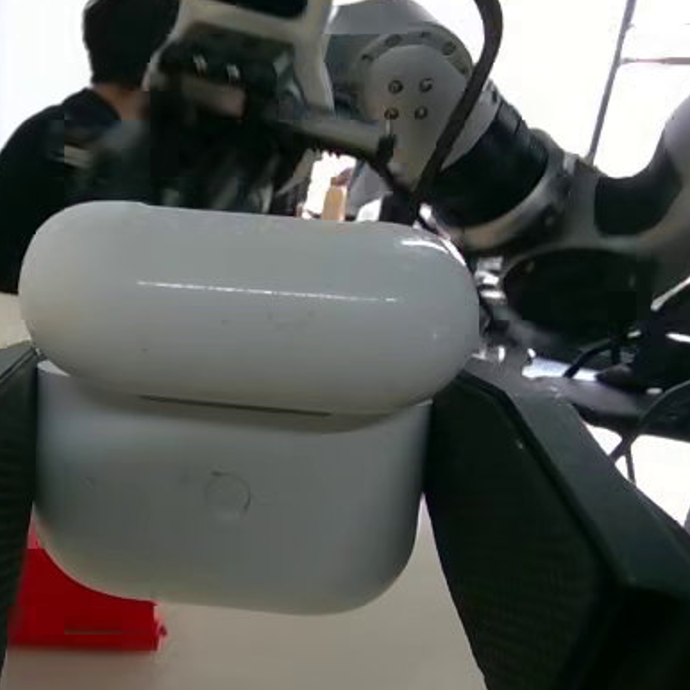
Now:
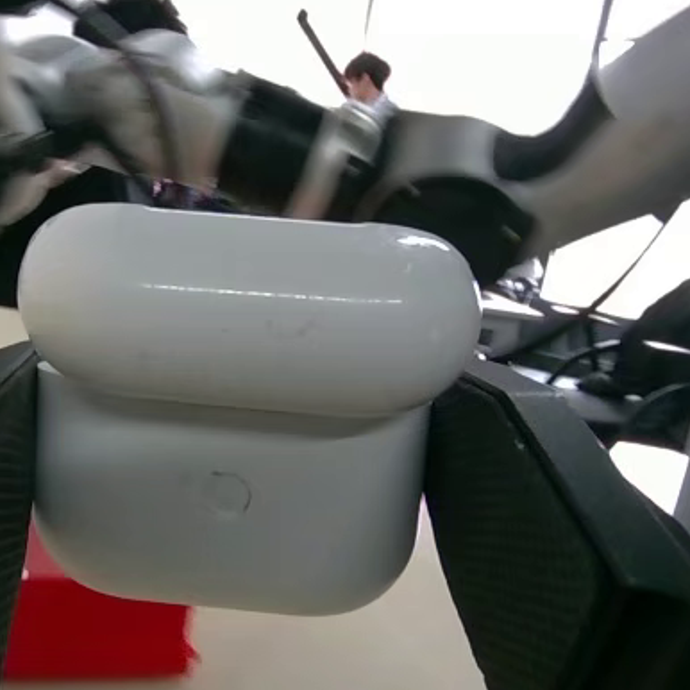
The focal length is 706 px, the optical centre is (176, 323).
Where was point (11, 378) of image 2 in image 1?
on the gripper
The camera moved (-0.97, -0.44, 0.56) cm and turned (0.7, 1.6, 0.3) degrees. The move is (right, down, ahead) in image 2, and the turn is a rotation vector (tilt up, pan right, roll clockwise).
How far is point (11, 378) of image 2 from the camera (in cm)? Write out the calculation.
Match in image 1: it moves with the camera, so can't triangulate
Depth by eye ≈ 8.3 cm
